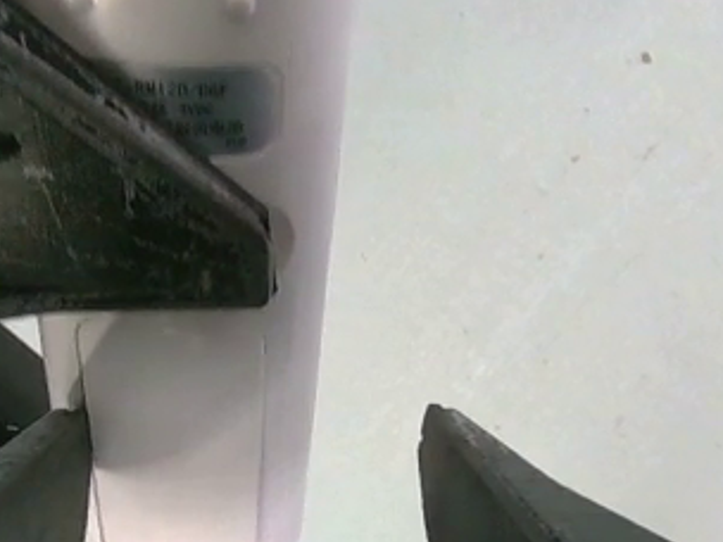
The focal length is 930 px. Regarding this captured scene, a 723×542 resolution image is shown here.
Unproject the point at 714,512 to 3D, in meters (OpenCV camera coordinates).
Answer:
(0.150, 0.104, 0.408)

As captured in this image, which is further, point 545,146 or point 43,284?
point 545,146

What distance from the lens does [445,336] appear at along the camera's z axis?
393 mm

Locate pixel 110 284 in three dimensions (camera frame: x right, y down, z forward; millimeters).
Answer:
(-33, 2, 121)

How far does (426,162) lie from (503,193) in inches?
1.31

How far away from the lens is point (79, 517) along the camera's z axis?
13.4 cm

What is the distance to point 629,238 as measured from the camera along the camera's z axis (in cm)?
39.6

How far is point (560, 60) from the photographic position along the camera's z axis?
0.378 m

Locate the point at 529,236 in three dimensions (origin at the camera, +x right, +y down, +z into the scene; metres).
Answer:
(0.067, -0.014, 0.390)

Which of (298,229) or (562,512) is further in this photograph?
(298,229)

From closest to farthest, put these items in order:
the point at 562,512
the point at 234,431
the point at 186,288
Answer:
1. the point at 562,512
2. the point at 186,288
3. the point at 234,431

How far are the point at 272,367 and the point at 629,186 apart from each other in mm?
282

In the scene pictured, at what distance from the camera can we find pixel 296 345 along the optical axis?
14.3 cm

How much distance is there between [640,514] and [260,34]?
1.140 ft

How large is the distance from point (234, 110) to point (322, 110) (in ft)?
0.046

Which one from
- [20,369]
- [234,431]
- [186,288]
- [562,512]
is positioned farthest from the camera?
[20,369]

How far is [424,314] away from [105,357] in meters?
0.264

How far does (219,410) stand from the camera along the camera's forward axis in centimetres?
14.2

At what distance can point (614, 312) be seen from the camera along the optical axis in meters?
0.399

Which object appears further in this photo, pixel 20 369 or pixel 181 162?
pixel 20 369

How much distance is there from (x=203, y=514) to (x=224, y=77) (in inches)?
3.01

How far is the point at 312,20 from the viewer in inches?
4.62

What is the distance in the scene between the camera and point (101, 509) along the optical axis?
0.508 ft
